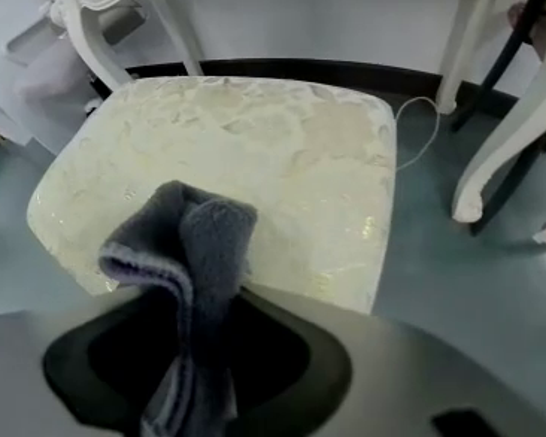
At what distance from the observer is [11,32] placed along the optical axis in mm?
282

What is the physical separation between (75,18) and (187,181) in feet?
1.72

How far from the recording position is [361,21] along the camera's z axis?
534 mm

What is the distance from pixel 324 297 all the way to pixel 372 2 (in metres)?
0.77

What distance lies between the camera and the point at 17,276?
0.59 metres

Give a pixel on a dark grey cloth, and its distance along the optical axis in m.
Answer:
[182, 275], 0.081 m

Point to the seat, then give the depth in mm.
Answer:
(294, 163), 153 mm

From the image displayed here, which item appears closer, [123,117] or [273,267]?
[273,267]

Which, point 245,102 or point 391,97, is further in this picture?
point 391,97

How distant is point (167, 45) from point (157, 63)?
139 millimetres

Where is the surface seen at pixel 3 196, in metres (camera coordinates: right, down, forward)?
(-1.585, -0.044, 0.735)

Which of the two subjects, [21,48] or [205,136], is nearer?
[205,136]

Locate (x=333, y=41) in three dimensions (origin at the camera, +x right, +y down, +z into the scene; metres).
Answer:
(0.234, -0.552, 0.614)

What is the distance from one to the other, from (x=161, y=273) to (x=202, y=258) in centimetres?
1.7

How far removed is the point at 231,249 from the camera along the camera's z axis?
8.8 centimetres

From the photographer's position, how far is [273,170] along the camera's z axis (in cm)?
15.2

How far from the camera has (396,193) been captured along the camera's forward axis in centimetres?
61.5

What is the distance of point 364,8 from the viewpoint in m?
0.49

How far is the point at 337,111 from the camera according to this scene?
0.555 feet
